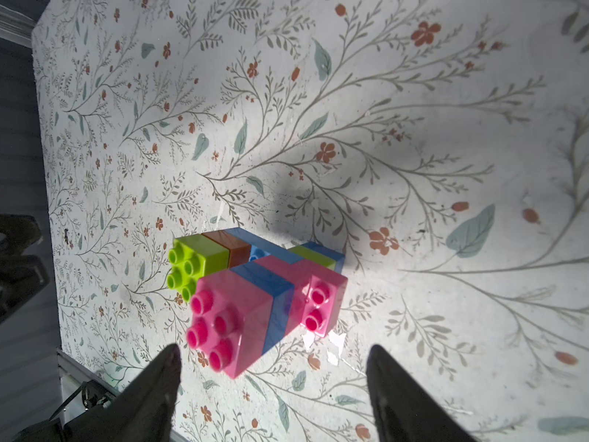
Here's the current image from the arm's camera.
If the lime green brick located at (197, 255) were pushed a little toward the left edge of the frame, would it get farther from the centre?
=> Yes
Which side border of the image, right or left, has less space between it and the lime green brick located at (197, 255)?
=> Left
